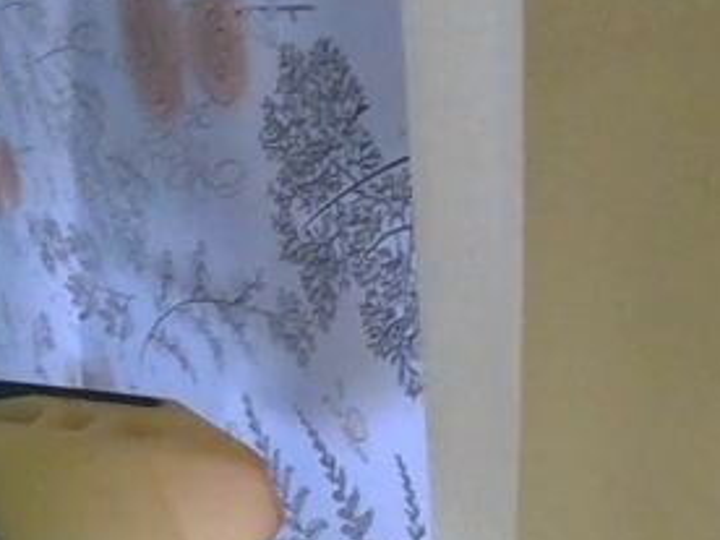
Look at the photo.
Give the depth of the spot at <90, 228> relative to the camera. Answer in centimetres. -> 35.0 centimetres.
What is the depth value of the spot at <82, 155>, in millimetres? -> 340 millimetres.
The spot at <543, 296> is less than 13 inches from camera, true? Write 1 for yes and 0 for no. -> 1
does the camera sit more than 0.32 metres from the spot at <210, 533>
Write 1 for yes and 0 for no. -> 0
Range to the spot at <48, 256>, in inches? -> 15.9 inches.
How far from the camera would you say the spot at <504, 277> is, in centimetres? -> 16.3 centimetres.
